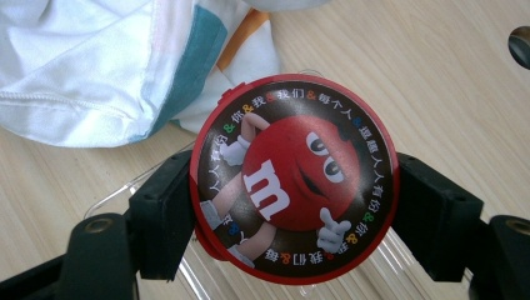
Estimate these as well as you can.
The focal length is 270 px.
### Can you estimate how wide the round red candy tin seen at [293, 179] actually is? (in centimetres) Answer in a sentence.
The span of the round red candy tin seen at [293, 179] from edge to edge is 6.1 centimetres.

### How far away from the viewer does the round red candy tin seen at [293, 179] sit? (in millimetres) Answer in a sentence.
The round red candy tin seen at [293, 179] sits 78 millimetres from the camera.

